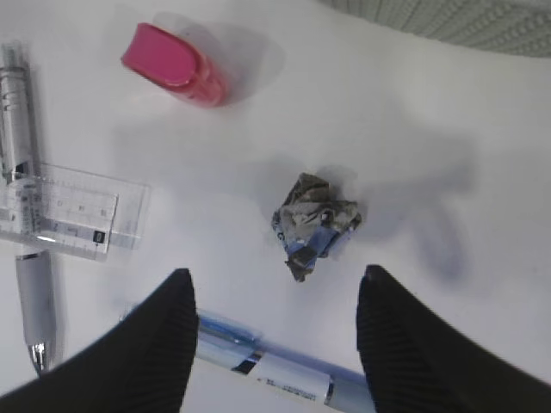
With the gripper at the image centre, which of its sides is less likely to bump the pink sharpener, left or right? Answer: right
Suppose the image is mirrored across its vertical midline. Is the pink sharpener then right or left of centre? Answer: right
